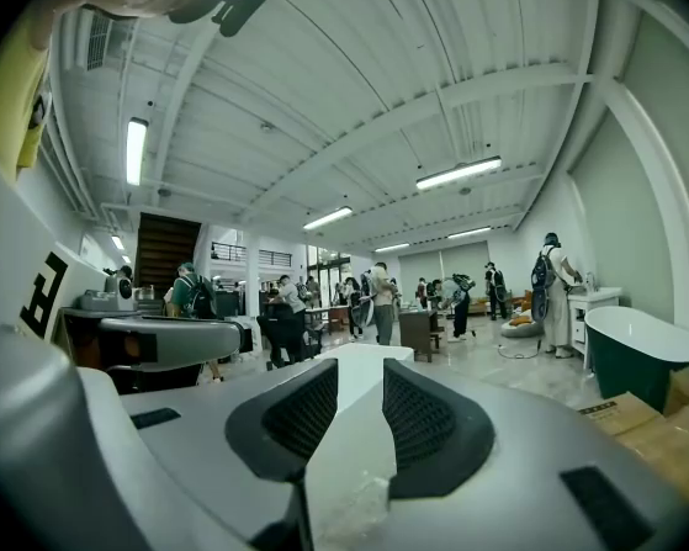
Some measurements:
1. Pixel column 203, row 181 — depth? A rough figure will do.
It's 94 in away.
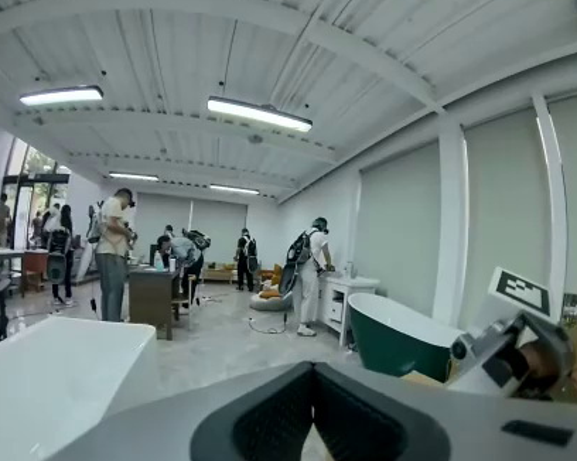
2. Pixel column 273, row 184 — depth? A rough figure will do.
It's 200 in away.
